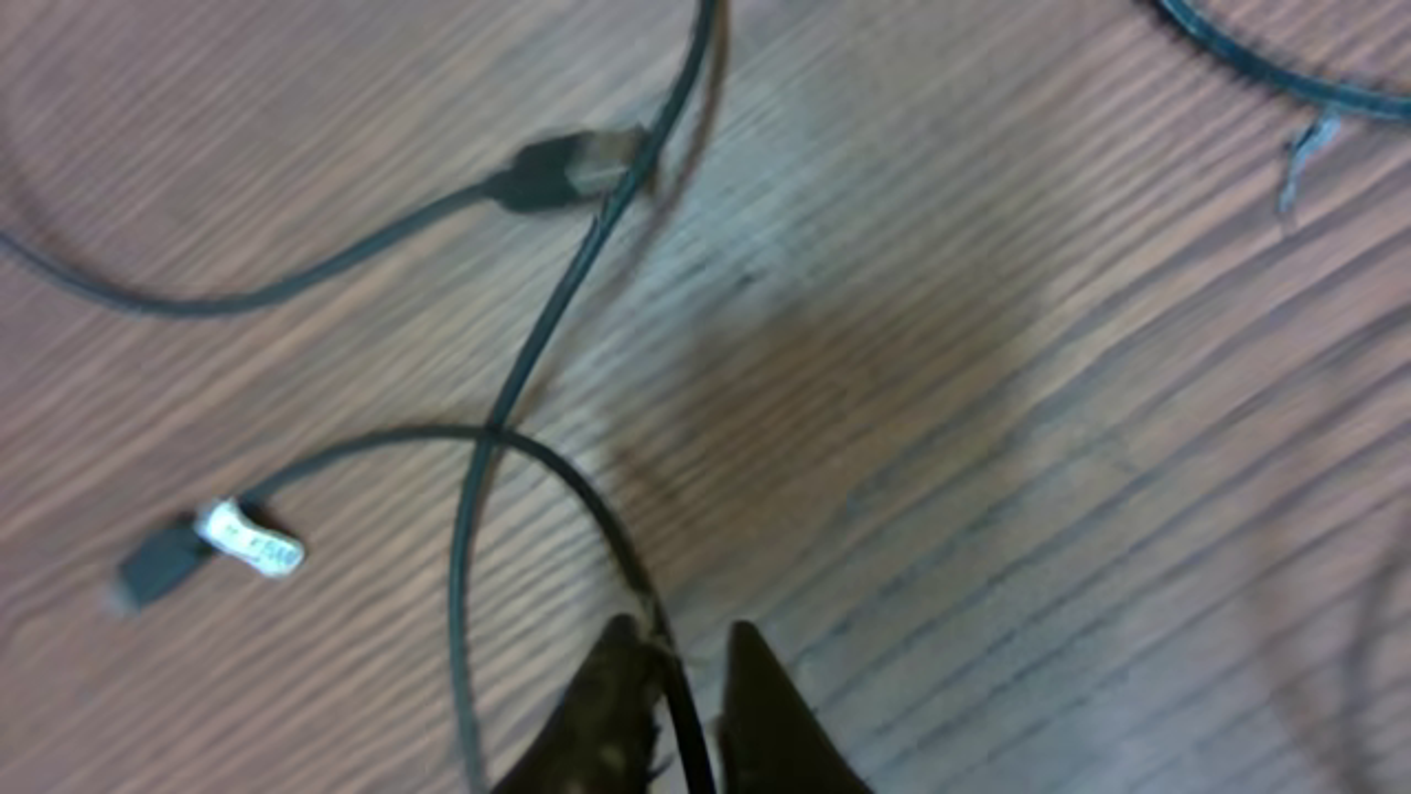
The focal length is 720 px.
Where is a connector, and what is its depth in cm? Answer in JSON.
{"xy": [565, 168], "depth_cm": 14.8}
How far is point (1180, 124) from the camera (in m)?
0.133
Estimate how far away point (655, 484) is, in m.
0.153
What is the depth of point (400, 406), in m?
0.158
